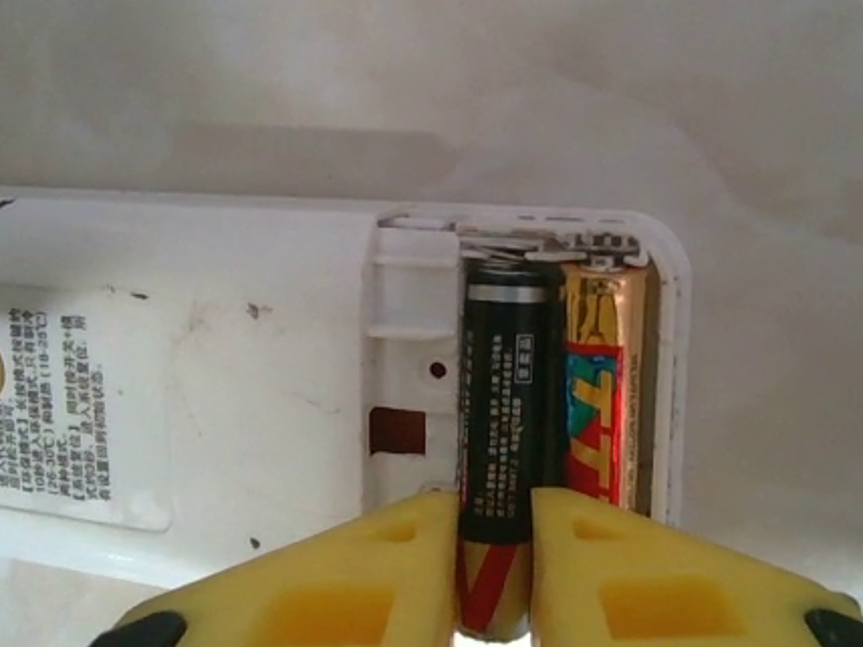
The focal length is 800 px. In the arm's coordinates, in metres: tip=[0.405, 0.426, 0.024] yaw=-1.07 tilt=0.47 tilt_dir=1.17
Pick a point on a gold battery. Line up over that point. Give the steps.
Gold battery: pixel (599, 379)
Where the gripper would land: (497, 527)
Error right in the image ~ 0.012 m
Error up in the image ~ 0.020 m
Image right, in the arm's axes = (cos(yaw), sin(yaw)) = (cos(-1.07), sin(-1.07)) = (0.480, -0.877)
Image up, in the arm's axes = (-sin(yaw), cos(yaw)) = (0.877, 0.480)
Move = error right * image right + error up * image up = 0.012 * (0.480, -0.877) + 0.020 * (0.877, 0.480) = (0.023, -0.001) m
Target = tip + move = (0.405, 0.426) + (0.023, -0.001) = (0.428, 0.425) m
Length of the move = sqrt(0.023**2 + (-0.001)**2) = 0.023 m
Lined up already (within 0.02 m)? 0.023 >= 0.02, so no
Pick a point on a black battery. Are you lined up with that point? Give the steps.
Black battery: pixel (509, 379)
Where the gripper would land: (497, 527)
Error right in the image ~ 0.002 m
Error up in the image ~ 0.018 m
Image right, in the arm's axes = (cos(yaw), sin(yaw)) = (cos(-1.07), sin(-1.07)) = (0.480, -0.877)
Image up, in the arm's axes = (-sin(yaw), cos(yaw)) = (0.877, 0.480)
Move = error right * image right + error up * image up = 0.002 * (0.480, -0.877) + 0.018 * (0.877, 0.480) = (0.017, 0.007) m
Target = tip + move = (0.405, 0.426) + (0.017, 0.007) = (0.422, 0.433) m
Length of the move = sqrt(0.017**2 + 0.007**2) = 0.018 m
Lined up (within 0.02 m)? 0.018 < 0.02, so yes
